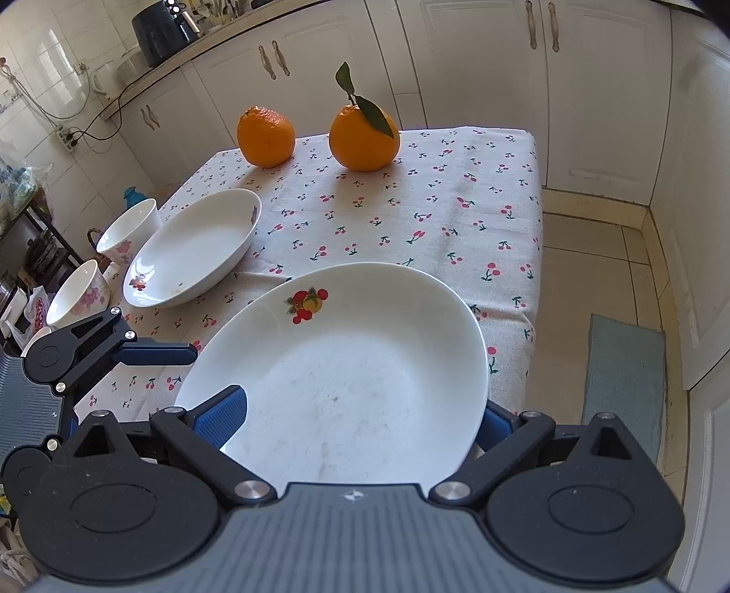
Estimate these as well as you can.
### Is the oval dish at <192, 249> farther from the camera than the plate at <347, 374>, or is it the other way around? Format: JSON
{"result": "oval dish"}

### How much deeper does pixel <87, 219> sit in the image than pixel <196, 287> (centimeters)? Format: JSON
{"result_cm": 111.6}

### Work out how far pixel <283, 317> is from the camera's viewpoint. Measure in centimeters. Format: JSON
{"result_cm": 20.7}

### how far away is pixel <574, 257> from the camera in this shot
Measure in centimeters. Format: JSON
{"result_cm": 84.3}

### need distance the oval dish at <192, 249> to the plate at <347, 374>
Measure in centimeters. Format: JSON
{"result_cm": 29.8}

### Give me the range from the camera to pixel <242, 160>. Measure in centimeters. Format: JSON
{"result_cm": 50.8}

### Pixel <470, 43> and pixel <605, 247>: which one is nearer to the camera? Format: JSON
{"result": "pixel <470, 43>"}

